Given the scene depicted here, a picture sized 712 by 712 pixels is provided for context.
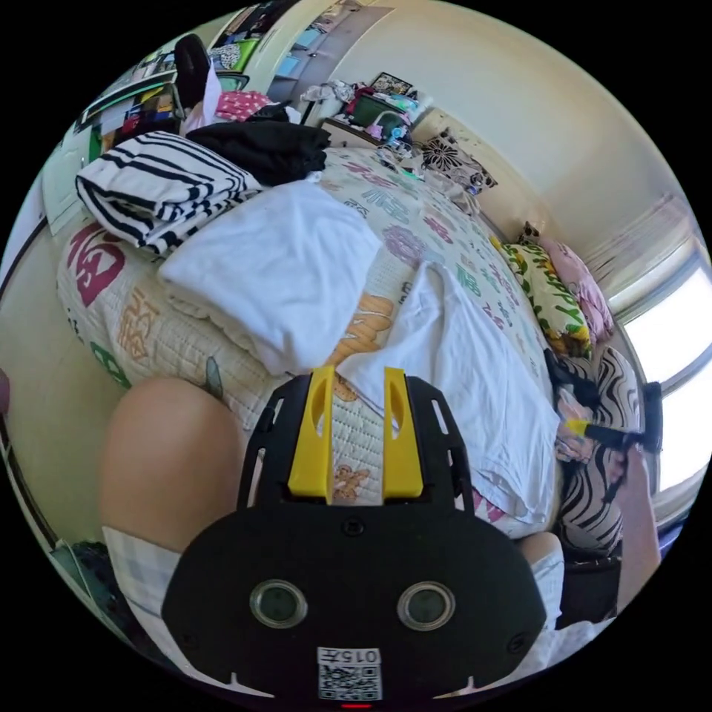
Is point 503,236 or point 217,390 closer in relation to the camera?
point 217,390

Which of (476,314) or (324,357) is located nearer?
(324,357)

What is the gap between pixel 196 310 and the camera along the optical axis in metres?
0.137

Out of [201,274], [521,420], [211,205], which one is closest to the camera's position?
[201,274]

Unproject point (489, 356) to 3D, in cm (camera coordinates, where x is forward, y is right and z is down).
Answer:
(36.2, 25.9, -1.4)

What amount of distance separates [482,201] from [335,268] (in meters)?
1.922

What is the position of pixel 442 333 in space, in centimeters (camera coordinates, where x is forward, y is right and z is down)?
(30.4, 13.0, -4.6)

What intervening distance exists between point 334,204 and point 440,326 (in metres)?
0.229

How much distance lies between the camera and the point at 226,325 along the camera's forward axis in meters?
0.133

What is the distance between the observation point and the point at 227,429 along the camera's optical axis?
133 mm

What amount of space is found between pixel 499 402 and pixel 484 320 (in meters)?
0.180

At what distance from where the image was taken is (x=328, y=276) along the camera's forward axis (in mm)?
173

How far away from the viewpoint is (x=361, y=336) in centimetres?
23.6

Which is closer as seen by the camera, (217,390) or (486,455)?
(217,390)

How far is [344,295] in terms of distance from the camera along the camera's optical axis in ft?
0.607

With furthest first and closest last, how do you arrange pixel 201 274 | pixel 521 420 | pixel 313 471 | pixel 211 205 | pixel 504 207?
1. pixel 504 207
2. pixel 521 420
3. pixel 211 205
4. pixel 201 274
5. pixel 313 471

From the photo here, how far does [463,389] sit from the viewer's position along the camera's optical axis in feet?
0.933

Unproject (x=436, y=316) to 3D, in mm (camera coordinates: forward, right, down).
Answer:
(312, 124, -75)

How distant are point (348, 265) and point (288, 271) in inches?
2.77

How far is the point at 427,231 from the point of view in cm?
48.5

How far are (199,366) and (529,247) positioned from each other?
1889 millimetres

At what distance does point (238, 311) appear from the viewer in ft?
0.370

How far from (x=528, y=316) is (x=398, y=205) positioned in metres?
0.738
